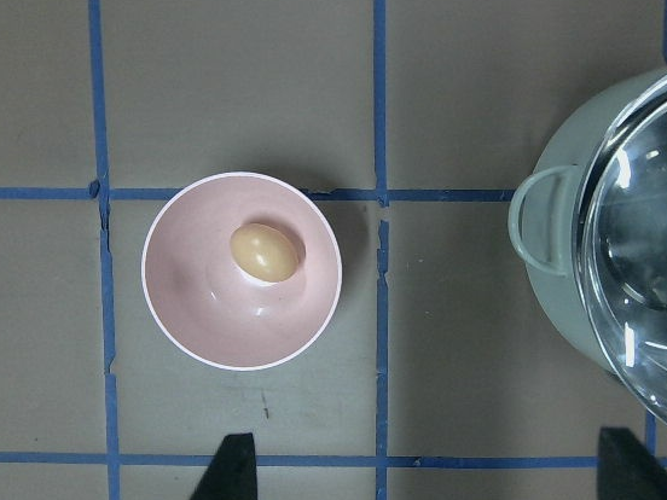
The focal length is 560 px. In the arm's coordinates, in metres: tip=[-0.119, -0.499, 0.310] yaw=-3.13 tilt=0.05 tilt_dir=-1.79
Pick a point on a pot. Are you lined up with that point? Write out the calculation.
Pot: pixel (634, 224)
Spot straight below the gripper: (392, 285)
Error right in the picture ≈ 0.193 m
Error up in the picture ≈ 0.051 m
Picture right, in the arm's axes = (cos(yaw), sin(yaw)) = (cos(-3.13), sin(-3.13)) = (-1.000, -0.012)
Picture up, in the arm's axes = (-sin(yaw), cos(yaw)) = (0.012, -1.000)
Move = error right × picture right + error up × picture up = 0.193 × (-1.000, -0.012) + 0.051 × (0.012, -1.000) = (-0.192, -0.053) m
Target = tip + move = (-0.119, -0.499) + (-0.192, -0.053) = (-0.311, -0.552) m
Distance to move = √((-0.192)² + (-0.053)²) = 0.199 m
Lined up (within 0.02 m)? 0.199 ≥ 0.02, so no
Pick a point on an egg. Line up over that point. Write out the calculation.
Egg: pixel (261, 249)
Spot straight below the gripper: (392, 285)
Error right in the picture ≈ -0.105 m
Error up in the picture ≈ 0.037 m
Picture right, in the arm's axes = (cos(yaw), sin(yaw)) = (cos(-3.13), sin(-3.13)) = (-1.000, -0.012)
Picture up, in the arm's axes = (-sin(yaw), cos(yaw)) = (0.012, -1.000)
Move = error right × picture right + error up × picture up = -0.105 × (-1.000, -0.012) + 0.037 × (0.012, -1.000) = (0.105, -0.036) m
Target = tip + move = (-0.119, -0.499) + (0.105, -0.036) = (-0.014, -0.535) m
Distance to move = √(0.105² + (-0.036)²) = 0.111 m
Lined up before moving (within 0.02 m)? 0.111 ≥ 0.02, so no
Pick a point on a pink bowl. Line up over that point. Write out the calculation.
Pink bowl: pixel (232, 321)
Spot straight below the gripper: (392, 285)
Error right in the picture ≈ -0.134 m
Error up in the picture ≈ -0.024 m
Picture right, in the arm's axes = (cos(yaw), sin(yaw)) = (cos(-3.13), sin(-3.13)) = (-1.000, -0.012)
Picture up, in the arm's axes = (-sin(yaw), cos(yaw)) = (0.012, -1.000)
Move = error right × picture right + error up × picture up = -0.134 × (-1.000, -0.012) + (-0.024) × (0.012, -1.000) = (0.134, 0.026) m
Target = tip + move = (-0.119, -0.499) + (0.134, 0.026) = (0.015, -0.473) m
Distance to move = √(0.134² + 0.026²) = 0.136 m
Lined up before moving (within 0.02 m)? 0.136 ≥ 0.02, so no
